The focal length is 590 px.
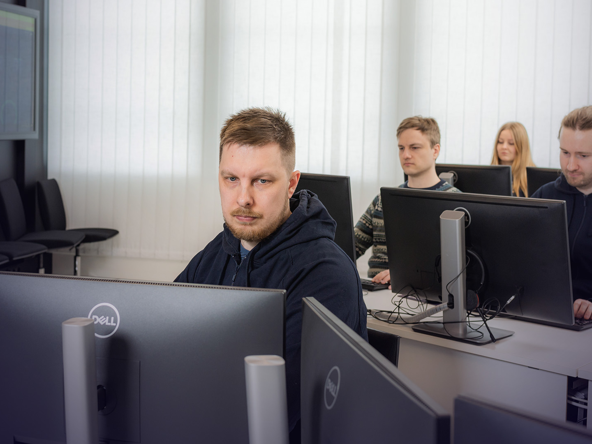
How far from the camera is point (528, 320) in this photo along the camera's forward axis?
2246 millimetres

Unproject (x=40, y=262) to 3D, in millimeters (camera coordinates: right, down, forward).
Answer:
(-2147, 337, 4897)

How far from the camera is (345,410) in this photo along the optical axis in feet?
2.39

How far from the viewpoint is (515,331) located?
213cm

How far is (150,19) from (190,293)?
14.8 feet

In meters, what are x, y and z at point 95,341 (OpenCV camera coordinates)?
(-0.33, 0.20, 0.97)

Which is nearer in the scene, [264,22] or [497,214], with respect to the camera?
[497,214]

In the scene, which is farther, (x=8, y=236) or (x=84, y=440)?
(x=8, y=236)

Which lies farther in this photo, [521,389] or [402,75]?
[402,75]

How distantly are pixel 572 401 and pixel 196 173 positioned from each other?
3.76 m

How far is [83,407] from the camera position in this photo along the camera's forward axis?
0.91 m

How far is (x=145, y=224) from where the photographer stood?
516 cm

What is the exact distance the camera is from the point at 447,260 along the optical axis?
193 centimetres

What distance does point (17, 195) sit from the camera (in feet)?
15.3

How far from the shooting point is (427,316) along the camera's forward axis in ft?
6.93

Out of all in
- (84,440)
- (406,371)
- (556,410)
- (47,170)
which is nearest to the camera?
(84,440)

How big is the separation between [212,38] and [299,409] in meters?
4.30

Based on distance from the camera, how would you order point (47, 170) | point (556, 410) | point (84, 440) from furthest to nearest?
point (47, 170), point (556, 410), point (84, 440)

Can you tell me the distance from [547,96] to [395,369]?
165 inches

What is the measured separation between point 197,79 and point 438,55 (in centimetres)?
195

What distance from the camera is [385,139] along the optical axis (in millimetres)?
4698

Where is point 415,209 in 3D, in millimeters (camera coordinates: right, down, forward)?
(409, -43, 2053)

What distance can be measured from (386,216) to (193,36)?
11.1ft
